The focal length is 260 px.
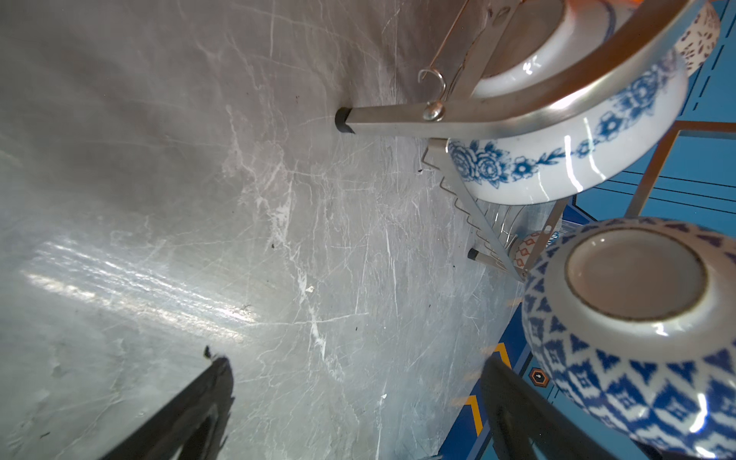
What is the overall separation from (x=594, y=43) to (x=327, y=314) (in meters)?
0.239

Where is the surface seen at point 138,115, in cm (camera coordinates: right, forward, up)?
(-10.1, 11.9, 4.8)

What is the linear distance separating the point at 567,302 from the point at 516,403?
0.293 feet

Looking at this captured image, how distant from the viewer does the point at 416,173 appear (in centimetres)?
25.9

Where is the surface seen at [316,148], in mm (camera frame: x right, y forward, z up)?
(-30, 181, 50)

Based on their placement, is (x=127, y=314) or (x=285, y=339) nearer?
(x=127, y=314)

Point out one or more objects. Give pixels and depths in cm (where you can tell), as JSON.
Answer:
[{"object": "blue floral bowl", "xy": [557, 159], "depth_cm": 12.5}, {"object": "orange-white geometric bowl", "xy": [526, 252]}]

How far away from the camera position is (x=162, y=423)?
0.206 feet

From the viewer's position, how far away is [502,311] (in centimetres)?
64.3

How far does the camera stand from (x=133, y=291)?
13.9cm

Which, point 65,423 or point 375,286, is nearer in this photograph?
point 65,423

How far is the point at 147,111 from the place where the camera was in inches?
4.74

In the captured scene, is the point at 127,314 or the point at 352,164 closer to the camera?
the point at 127,314

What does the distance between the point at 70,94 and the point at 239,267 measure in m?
0.109

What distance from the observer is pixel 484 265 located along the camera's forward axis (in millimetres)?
466

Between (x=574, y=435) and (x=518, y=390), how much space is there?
0.016m

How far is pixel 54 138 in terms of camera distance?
0.105m

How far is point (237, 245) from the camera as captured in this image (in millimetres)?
168
